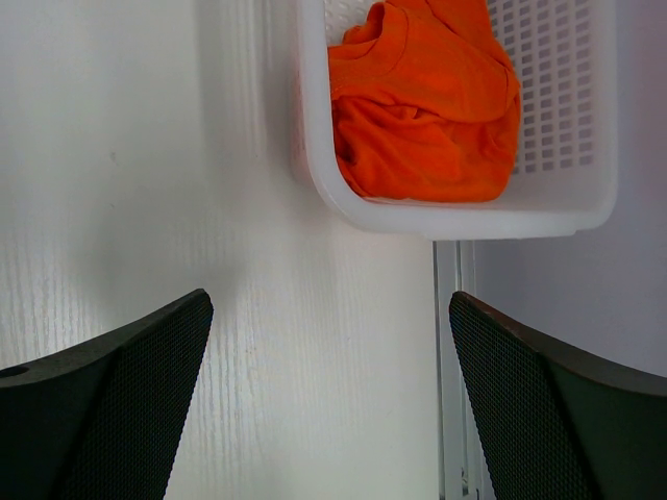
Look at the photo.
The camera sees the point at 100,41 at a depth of 22.8 centimetres.
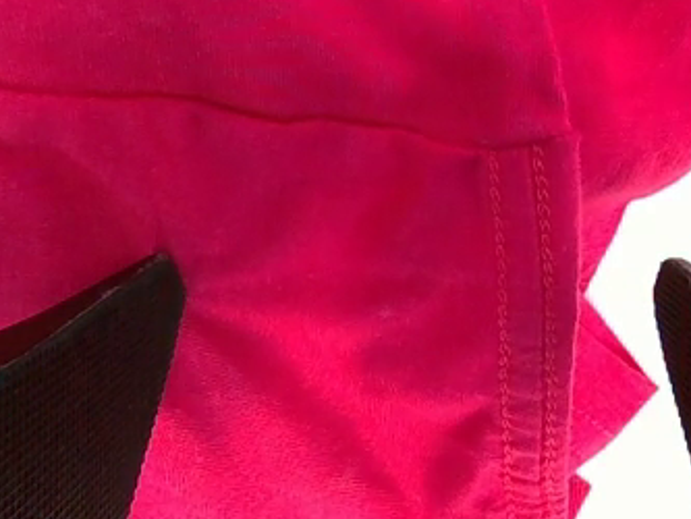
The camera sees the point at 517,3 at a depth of 13.2 centimetres.
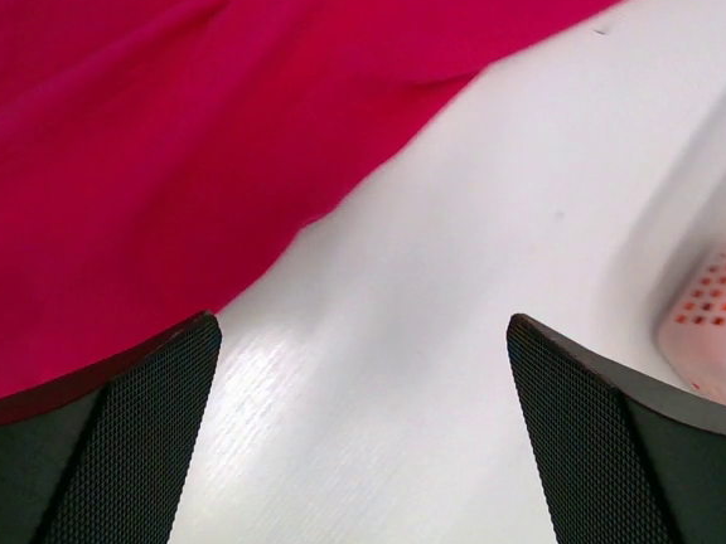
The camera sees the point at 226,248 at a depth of 22.5 centimetres.
